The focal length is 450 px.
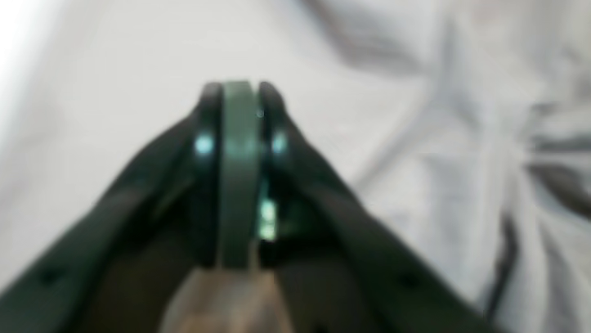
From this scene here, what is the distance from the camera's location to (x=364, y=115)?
0.549 ft

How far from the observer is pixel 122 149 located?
124mm

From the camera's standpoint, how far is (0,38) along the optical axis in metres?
0.111

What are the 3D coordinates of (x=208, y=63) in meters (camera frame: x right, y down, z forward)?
(-0.028, -0.033, 0.138)

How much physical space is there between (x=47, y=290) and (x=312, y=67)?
4.86 inches

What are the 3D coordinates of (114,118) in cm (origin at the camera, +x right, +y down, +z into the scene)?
(-5.2, -1.4, 12.3)

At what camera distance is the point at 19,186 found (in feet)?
0.365

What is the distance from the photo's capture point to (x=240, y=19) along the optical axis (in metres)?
0.142

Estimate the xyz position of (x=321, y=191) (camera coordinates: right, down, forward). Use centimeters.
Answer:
(0.4, 0.5, 8.4)

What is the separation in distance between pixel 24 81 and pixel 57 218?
0.129ft

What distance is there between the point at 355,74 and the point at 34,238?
0.121 meters

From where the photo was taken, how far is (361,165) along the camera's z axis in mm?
165

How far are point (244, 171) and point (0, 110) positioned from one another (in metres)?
0.073

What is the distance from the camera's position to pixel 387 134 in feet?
0.560

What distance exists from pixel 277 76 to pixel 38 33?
0.075 meters

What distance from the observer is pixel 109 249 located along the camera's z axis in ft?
0.212

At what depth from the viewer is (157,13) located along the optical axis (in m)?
0.131

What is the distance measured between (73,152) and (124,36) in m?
0.038
